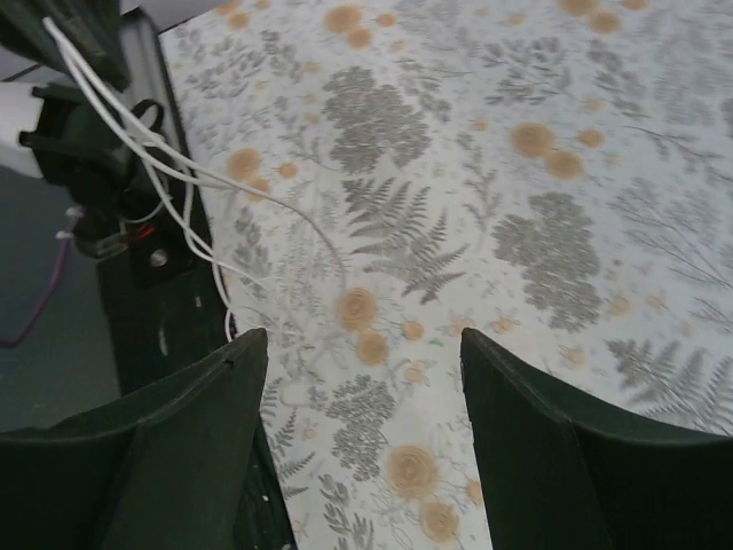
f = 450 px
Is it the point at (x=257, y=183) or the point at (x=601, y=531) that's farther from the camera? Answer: The point at (x=257, y=183)
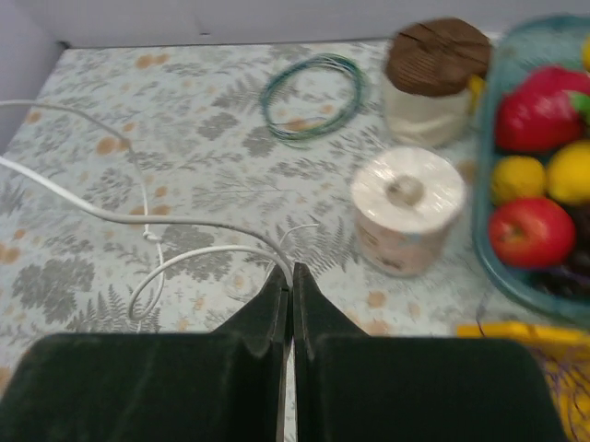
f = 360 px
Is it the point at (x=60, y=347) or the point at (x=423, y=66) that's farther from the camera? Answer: The point at (x=423, y=66)
